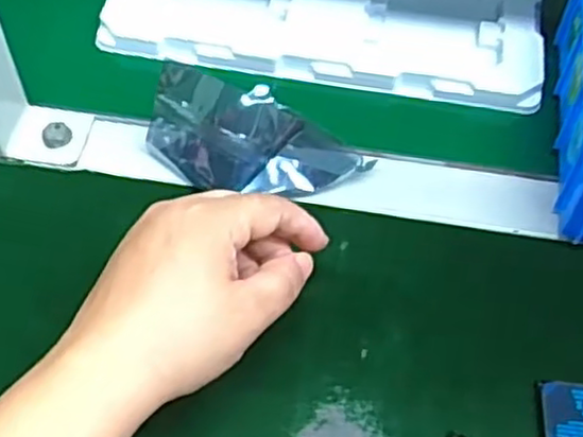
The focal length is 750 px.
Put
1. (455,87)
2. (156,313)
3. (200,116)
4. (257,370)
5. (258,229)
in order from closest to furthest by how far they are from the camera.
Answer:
(156,313) < (258,229) < (257,370) < (200,116) < (455,87)

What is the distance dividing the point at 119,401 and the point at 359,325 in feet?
0.47

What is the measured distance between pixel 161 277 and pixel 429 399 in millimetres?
146

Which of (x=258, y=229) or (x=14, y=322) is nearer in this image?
(x=258, y=229)

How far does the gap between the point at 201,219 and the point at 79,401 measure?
82 millimetres

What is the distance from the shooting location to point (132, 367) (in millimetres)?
267

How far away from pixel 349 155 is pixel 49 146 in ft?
0.56

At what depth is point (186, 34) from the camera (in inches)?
19.08

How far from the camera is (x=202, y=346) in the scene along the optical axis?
278 mm

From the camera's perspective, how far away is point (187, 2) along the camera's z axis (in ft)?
1.67

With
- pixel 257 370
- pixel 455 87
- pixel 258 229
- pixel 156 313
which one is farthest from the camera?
pixel 455 87

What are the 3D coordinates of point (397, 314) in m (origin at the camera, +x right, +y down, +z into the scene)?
(0.054, 0.049, 0.377)

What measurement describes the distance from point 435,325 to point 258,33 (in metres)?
0.23

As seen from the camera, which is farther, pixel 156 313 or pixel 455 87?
pixel 455 87

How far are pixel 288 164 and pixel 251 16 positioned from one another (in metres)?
0.13

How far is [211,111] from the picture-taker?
0.40m

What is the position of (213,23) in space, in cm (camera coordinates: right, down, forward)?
(-5.0, -12.4, 49.2)

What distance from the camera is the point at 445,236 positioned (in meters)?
0.42

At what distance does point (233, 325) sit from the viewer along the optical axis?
0.932 feet

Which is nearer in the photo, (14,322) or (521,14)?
(14,322)

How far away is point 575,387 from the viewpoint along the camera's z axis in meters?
0.35

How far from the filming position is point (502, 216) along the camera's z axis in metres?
0.41

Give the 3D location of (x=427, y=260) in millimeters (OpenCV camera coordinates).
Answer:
(74, 23, 408)
